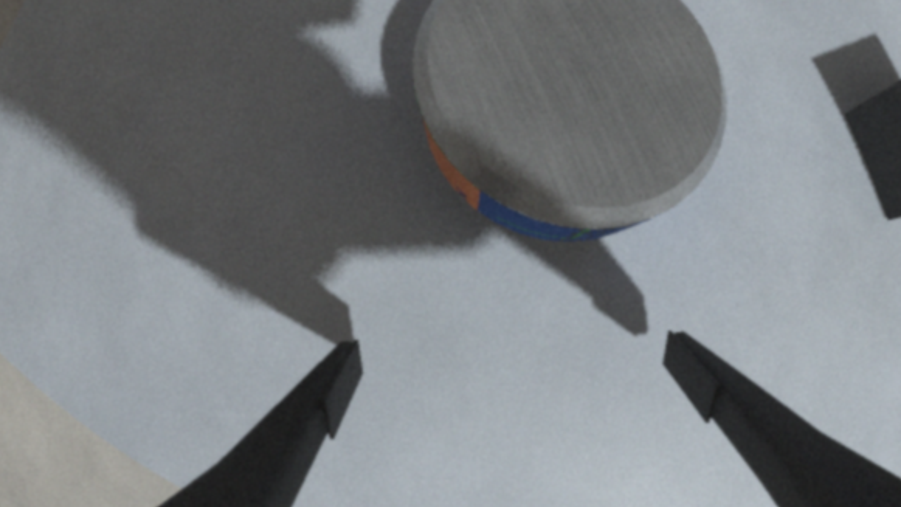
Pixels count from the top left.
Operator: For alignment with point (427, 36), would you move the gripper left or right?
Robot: left
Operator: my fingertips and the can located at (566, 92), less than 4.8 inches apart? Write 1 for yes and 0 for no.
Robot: 1
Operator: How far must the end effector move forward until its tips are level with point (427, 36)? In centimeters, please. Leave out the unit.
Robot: 0.5
